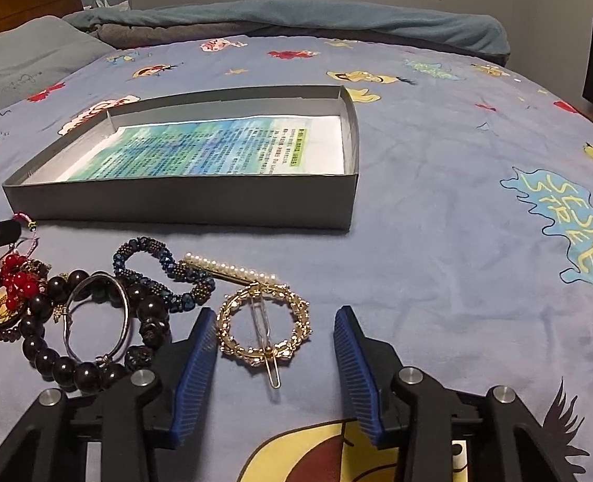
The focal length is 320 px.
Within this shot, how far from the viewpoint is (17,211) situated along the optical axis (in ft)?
0.66

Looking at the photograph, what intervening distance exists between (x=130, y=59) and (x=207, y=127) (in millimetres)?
725

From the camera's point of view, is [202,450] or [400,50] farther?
[400,50]

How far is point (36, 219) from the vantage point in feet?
0.67

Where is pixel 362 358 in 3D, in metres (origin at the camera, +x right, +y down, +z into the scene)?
(0.019, 0.033, 0.085)

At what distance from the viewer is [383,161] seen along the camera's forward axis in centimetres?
24.9

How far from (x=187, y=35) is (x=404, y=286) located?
120.1 cm

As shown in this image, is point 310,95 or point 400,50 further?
point 400,50

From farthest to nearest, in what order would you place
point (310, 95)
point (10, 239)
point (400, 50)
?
point (400, 50)
point (310, 95)
point (10, 239)

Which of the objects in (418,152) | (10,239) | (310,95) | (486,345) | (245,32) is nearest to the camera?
(486,345)

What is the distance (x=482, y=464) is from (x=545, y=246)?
183mm

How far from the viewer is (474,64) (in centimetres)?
74.1

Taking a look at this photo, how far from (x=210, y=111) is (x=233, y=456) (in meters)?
0.33

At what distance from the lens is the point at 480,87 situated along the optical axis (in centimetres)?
51.6

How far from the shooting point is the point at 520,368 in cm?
10.9

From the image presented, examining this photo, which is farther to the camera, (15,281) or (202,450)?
(15,281)

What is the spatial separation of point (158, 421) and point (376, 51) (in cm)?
92.8

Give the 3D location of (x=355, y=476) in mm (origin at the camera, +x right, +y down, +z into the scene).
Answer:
(22, 82, 89)

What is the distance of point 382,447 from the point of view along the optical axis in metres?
0.06

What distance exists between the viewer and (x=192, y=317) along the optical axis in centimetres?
13.8

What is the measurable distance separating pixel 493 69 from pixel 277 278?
0.98 metres

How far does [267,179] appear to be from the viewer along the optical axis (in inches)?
6.41

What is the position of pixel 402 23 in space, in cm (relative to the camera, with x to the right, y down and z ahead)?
(38.7, -75.8, 89.5)
